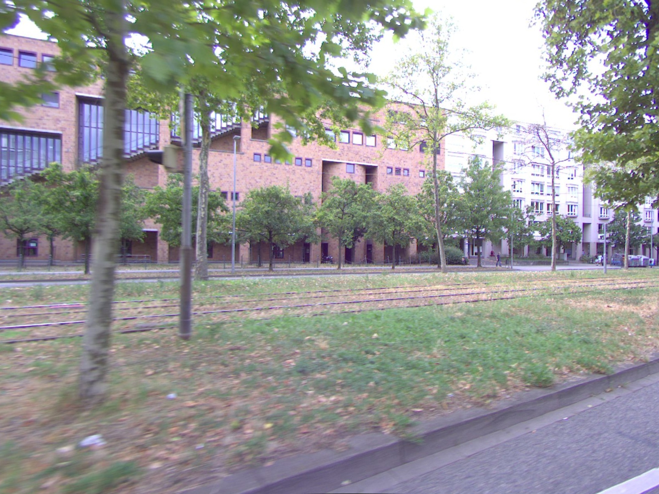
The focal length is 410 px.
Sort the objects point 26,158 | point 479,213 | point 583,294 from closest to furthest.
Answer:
point 583,294 < point 479,213 < point 26,158

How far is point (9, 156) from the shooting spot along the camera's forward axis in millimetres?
43129

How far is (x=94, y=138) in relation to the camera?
10.7ft

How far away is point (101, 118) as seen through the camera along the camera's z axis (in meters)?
3.22

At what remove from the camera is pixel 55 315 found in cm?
820

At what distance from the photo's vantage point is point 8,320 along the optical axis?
7.97m

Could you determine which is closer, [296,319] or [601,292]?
[296,319]

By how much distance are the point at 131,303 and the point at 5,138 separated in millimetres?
41930

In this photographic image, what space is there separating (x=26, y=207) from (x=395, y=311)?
3347 cm

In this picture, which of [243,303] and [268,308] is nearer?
[268,308]

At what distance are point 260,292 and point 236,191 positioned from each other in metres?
35.7

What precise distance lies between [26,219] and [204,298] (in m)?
27.5

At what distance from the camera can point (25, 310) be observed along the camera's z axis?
8.76 metres

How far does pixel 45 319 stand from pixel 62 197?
18344 mm

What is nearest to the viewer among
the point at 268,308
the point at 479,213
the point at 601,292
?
the point at 268,308

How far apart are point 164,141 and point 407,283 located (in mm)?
11890

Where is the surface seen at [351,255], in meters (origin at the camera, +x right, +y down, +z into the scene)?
(2.46, 0.95, 45.16)

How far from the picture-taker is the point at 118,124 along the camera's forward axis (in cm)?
332

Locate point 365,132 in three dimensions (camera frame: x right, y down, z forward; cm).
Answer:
(32, -98, 359)

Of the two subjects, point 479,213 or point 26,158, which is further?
point 26,158

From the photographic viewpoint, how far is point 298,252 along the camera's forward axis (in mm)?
51782

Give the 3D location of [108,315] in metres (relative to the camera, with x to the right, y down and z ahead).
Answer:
(-4.18, 1.26, 7.99)

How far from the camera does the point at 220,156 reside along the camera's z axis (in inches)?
1801
